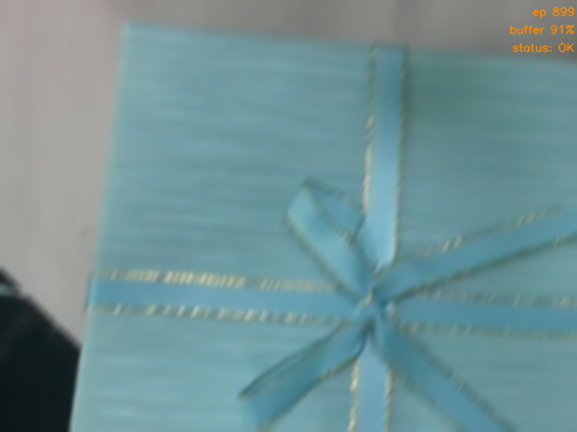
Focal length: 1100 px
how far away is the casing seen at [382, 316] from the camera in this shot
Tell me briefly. Its depth is about 295 mm.
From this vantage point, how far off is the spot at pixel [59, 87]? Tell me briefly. I'd estimate 381 mm.
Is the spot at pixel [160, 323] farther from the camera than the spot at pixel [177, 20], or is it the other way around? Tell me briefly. The spot at pixel [177, 20] sits farther back.
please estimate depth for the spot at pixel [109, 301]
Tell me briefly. Depth: 293 mm.
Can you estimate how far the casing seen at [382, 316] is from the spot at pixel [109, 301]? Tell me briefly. Somewhere around 72 mm.
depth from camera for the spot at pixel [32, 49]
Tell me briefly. Its depth is about 382 mm.
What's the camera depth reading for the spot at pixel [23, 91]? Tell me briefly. Close to 381 mm.
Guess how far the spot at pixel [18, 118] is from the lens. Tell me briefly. The depth is 381 mm.
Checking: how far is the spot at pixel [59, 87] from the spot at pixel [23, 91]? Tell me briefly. 12 mm or so.
